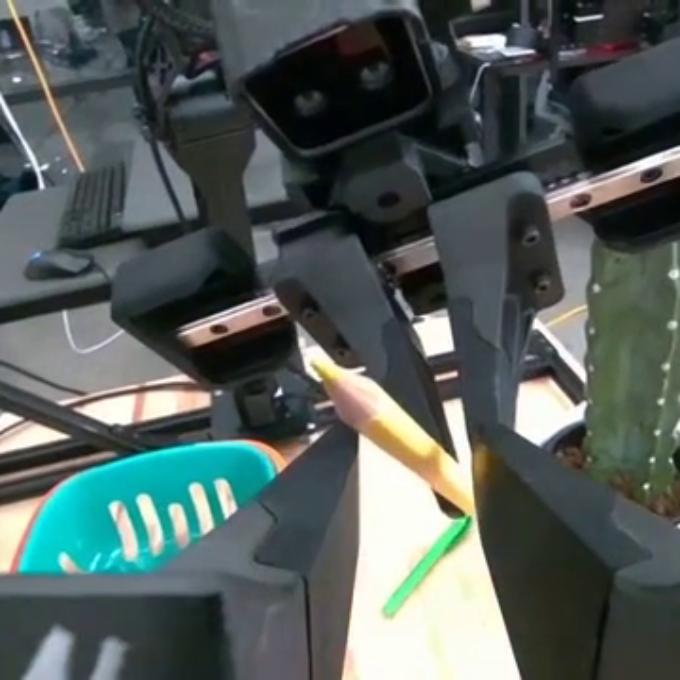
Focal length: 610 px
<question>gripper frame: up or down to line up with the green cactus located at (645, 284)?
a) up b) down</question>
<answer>b</answer>
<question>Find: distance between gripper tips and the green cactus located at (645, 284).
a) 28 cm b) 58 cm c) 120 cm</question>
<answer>a</answer>
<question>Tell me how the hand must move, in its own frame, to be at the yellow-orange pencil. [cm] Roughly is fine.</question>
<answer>Left by 1 cm, up by 1 cm, back by 0 cm</answer>
